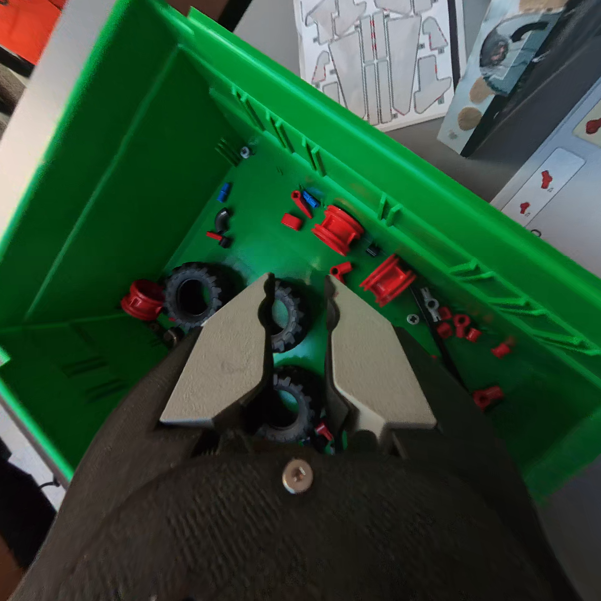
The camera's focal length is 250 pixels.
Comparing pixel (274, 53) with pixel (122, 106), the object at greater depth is pixel (274, 53).
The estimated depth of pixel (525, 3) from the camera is 0.087 m.
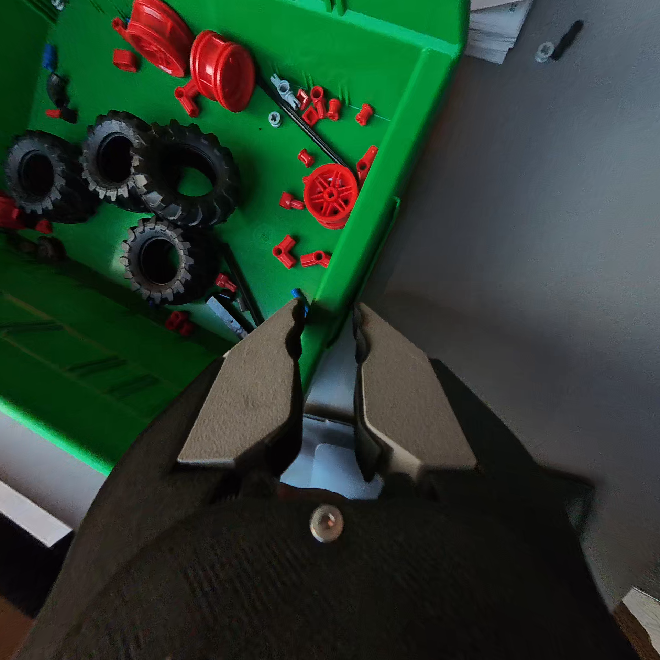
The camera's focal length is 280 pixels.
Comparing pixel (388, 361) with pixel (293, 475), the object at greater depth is pixel (293, 475).
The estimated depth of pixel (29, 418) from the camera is 0.108 m.
